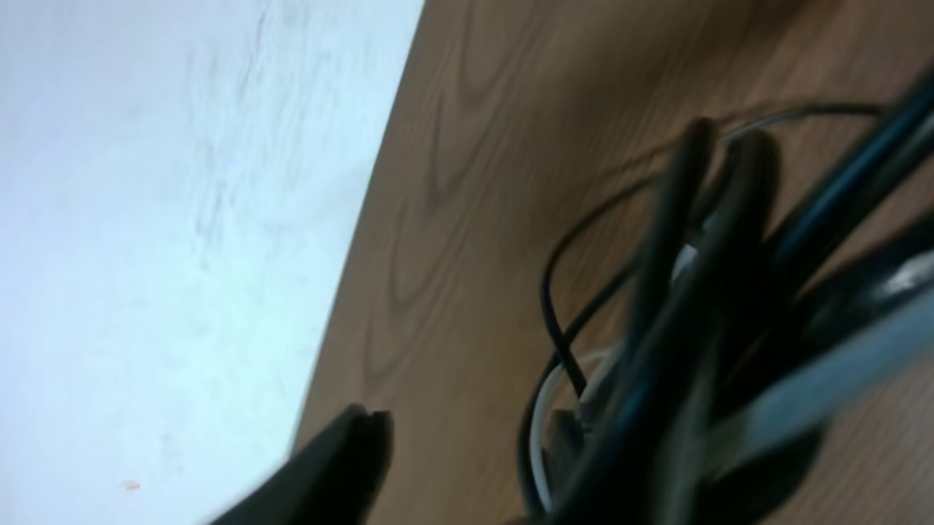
How far laterally do the gripper fingers have to travel to be aligned with the wooden side board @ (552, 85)?
=> 6.1 centimeters to the right, roughly.
Vertically, in the gripper's view, how far is the wooden side board from the jaws' center line?
=> Looks like 3.6 centimeters up.
